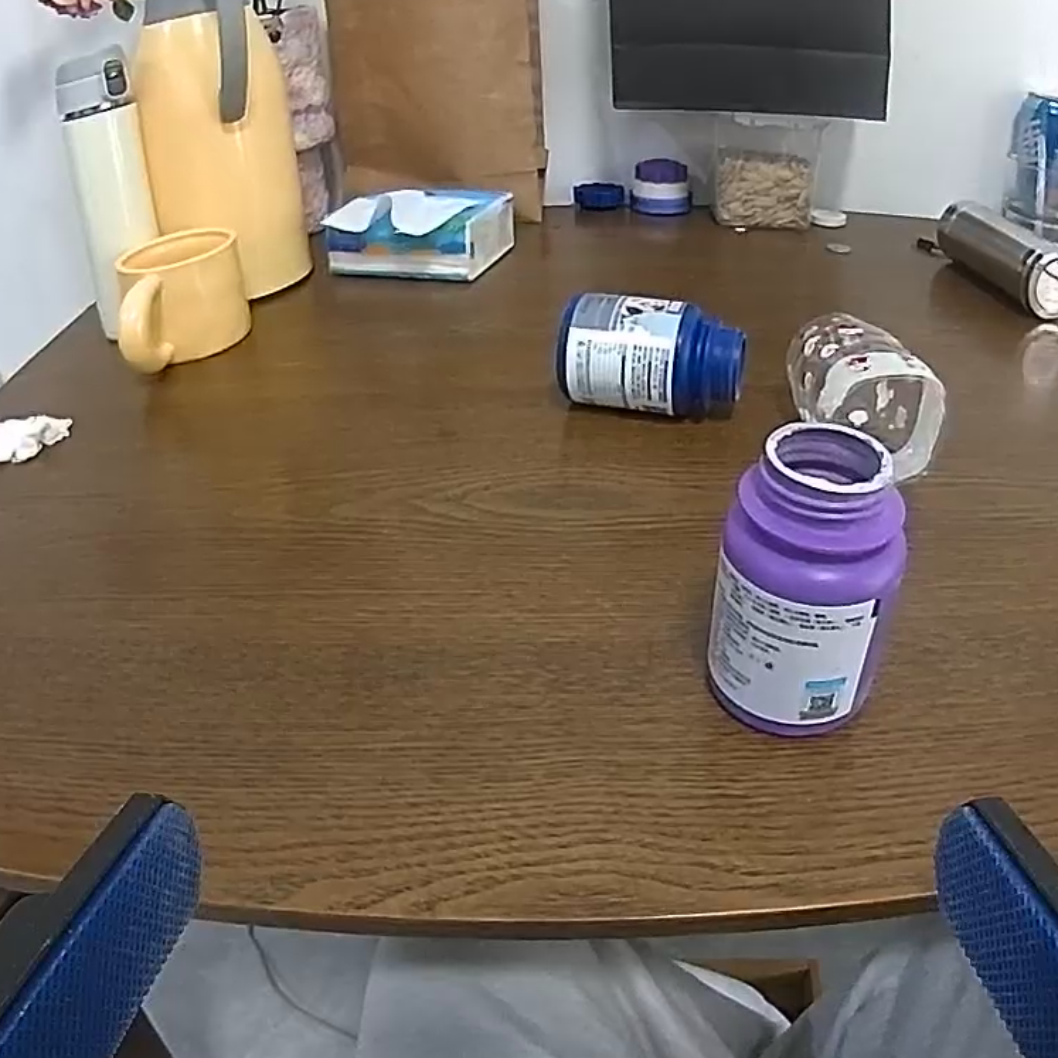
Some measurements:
To drag the yellow mug toward the centre of the photo, which way should it be pulled, right or left?
Right

Does reaching the yellow mug with the camera take a longer move than reaching the lid?
No

Does nudging the yellow jug on its right side, as the camera sees it, move it farther or closer, relative to the lid?
Farther

For a person standing where the camera is and facing the same way, which hand, right or left, is nearer to the yellow jug?
Left

If someone viewed this photo upside down, would the yellow jug look higher than the yellow mug to them?
No

If this photo were printed and then turned round through a half circle, which side would the yellow mug be on, right or left?
Right

